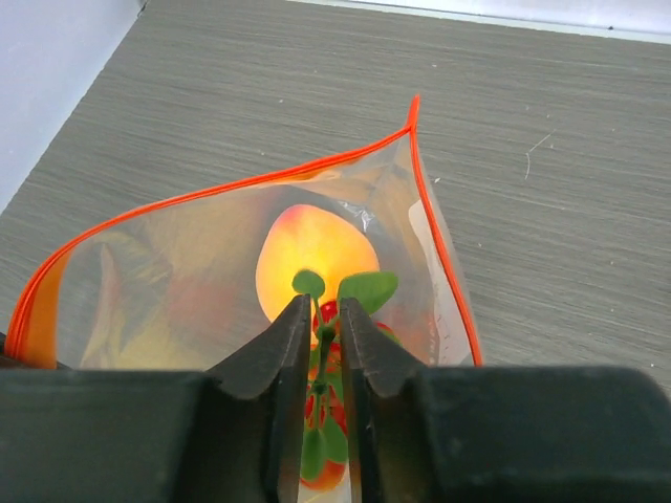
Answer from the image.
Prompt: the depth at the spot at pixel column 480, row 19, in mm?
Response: It's roughly 463mm from the lens.

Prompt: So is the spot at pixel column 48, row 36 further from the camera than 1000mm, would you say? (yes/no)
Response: No

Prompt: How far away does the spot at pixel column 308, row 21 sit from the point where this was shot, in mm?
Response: It's roughly 512mm from the lens.

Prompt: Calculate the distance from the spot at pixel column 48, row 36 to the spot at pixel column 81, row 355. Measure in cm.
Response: Around 42.4cm, point to point.

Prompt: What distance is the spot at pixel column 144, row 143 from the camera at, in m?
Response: Around 0.482m.

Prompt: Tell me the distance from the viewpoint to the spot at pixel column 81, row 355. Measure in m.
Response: That's 0.392m.

